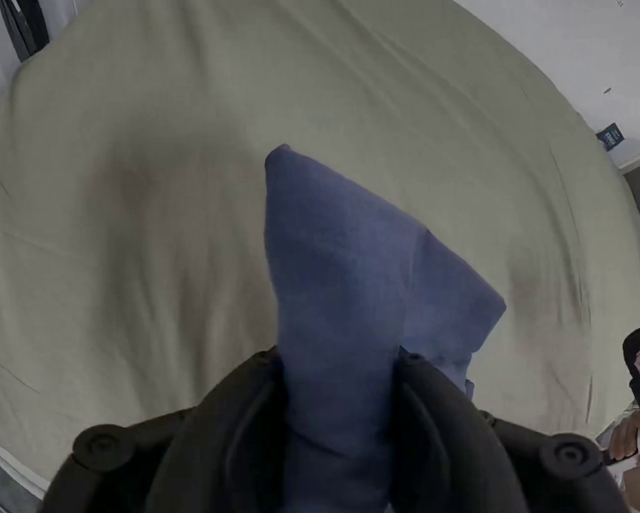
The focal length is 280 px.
What's the range from the camera to pixel [260, 280]? Use centimeters. Just the number. 17.6
What's the range from the camera to pixel [127, 179]? Use centimeters. Just the number. 15.9
What's the range from the camera to pixel [180, 99]? Use centimeters. Just the number. 18.1
What's the range from the camera to pixel [327, 60]? Use centimeters. Just the number. 23.8
What's the range from the camera to pixel [402, 22]? Use centimeters. Just the number. 31.6
What's the range from the camera to pixel [354, 47]? Use centimeters. Just the number. 25.8
Under 50 cm from the camera, pixel [376, 141]? yes
